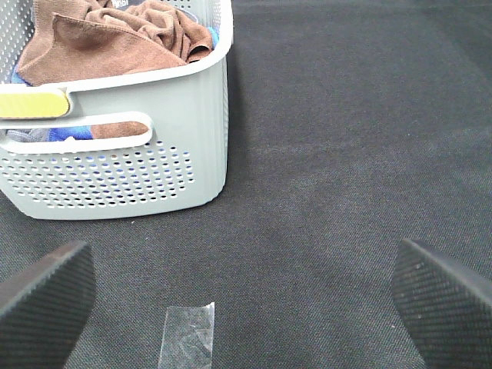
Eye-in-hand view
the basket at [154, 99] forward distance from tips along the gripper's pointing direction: 0.182m
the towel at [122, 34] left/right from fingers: Left: 0.139m
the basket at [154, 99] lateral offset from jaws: Left: 0.065m
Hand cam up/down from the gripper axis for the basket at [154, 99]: Up
